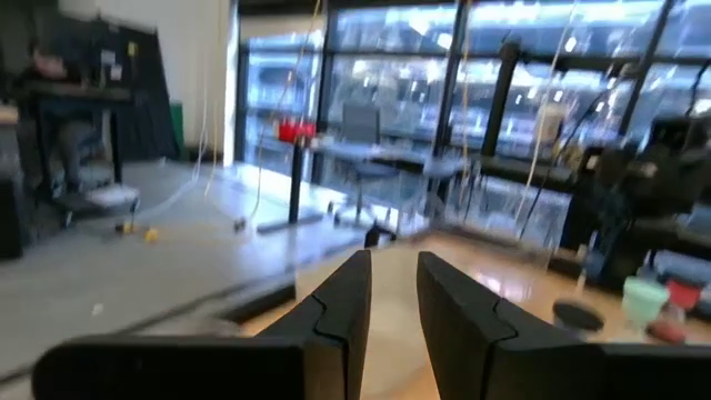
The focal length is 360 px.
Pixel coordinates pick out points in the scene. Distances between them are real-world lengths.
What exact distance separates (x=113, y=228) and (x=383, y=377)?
120.41 inches

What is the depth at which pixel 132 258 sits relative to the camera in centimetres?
233.1

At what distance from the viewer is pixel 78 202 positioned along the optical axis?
280.4 centimetres

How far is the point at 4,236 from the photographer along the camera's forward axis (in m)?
2.063

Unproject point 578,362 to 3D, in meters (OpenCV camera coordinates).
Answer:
(0.023, 0.017, 0.037)

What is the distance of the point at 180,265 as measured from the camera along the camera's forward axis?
2.330 metres

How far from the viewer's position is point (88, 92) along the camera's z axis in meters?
2.671

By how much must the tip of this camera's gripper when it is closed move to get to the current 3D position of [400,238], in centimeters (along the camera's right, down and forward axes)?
(7.2, 4.9, 59.8)

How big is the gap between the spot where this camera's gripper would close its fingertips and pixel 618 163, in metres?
0.545

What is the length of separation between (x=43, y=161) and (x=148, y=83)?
224.4cm

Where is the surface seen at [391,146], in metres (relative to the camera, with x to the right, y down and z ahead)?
(0.361, -0.631, 3.962)

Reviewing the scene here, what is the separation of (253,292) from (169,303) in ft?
1.460

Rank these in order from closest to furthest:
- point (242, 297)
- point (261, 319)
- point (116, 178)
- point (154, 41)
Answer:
point (261, 319) < point (242, 297) < point (116, 178) < point (154, 41)

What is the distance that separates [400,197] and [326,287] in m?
3.836

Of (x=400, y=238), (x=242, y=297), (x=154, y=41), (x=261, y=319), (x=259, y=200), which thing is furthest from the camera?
(x=154, y=41)

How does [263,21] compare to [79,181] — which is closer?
[79,181]

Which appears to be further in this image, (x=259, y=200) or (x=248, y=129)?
(x=248, y=129)

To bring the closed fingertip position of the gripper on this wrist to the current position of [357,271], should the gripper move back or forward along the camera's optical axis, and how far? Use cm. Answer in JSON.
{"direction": "back", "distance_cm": 2.1}

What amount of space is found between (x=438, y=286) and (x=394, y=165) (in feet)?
7.209

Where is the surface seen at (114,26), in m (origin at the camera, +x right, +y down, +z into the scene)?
(-1.823, -1.327, 2.658)

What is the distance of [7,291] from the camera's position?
72.10 inches

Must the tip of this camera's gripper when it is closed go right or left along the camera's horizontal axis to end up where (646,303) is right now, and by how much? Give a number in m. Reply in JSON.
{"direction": "right", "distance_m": 0.314}

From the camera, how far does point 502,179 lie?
121.3 cm

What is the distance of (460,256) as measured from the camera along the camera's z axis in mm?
734

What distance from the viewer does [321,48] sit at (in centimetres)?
426.7

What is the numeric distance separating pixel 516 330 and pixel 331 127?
442.2 cm

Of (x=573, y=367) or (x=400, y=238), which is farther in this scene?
(x=400, y=238)
